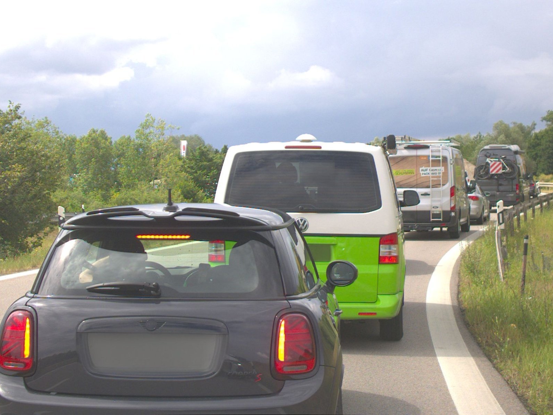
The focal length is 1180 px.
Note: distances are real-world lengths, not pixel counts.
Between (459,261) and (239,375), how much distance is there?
18.1 metres

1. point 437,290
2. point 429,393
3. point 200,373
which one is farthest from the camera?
point 437,290

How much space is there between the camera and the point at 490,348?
1149cm

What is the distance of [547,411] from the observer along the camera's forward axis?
834cm

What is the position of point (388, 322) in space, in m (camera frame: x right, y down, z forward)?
(1.02, 1.04, 10.74)

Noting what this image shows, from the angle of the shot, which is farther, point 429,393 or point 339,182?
point 339,182

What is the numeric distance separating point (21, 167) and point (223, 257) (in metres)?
26.9

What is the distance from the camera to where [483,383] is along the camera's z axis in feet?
30.3

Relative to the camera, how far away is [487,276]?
18.6 m

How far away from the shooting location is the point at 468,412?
8.13 meters

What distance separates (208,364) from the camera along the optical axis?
525 cm

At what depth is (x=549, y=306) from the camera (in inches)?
531

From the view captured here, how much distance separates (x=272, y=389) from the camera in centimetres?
505

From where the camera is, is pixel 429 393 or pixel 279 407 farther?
pixel 429 393

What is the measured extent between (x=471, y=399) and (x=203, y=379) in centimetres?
382

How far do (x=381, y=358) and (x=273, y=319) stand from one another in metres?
5.56

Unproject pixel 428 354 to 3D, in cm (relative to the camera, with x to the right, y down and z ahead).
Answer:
(138, 133, 1077)

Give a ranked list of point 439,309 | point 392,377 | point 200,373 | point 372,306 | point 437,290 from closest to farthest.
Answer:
1. point 200,373
2. point 392,377
3. point 372,306
4. point 439,309
5. point 437,290

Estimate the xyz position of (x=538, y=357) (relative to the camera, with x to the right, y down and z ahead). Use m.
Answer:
(2.23, 1.27, 10.14)

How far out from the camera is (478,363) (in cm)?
1030

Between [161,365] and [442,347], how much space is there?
624cm

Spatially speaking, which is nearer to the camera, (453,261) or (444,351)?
(444,351)

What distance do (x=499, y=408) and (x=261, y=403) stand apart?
3.50 metres
